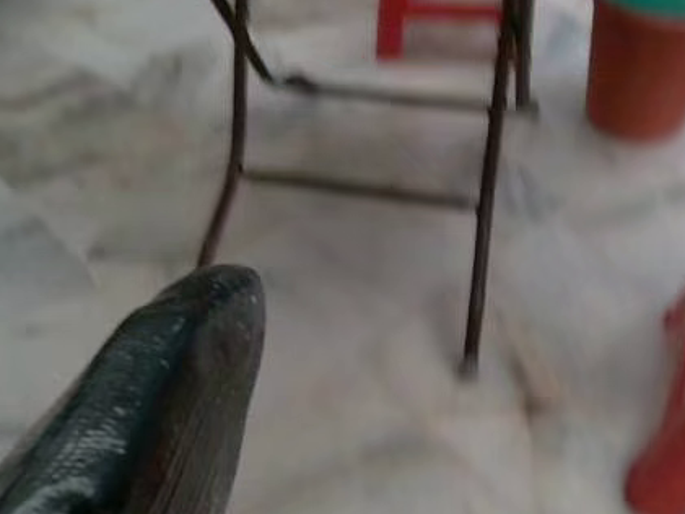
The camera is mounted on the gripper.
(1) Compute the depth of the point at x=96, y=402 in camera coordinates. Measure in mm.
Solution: The range from the camera to the point at x=96, y=402 is 63 millimeters.
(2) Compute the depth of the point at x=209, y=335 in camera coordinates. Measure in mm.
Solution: The range from the camera to the point at x=209, y=335 is 75 millimeters.
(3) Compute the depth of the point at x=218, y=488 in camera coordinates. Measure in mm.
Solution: The range from the camera to the point at x=218, y=488 is 82 millimeters.
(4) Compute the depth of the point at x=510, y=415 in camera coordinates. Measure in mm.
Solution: The range from the camera to the point at x=510, y=415 is 914 millimeters.
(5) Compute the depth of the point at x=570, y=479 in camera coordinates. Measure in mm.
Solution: The range from the camera to the point at x=570, y=479 is 853 millimeters.
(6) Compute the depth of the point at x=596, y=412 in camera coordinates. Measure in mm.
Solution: The range from the camera to the point at x=596, y=412 is 905 millimeters.
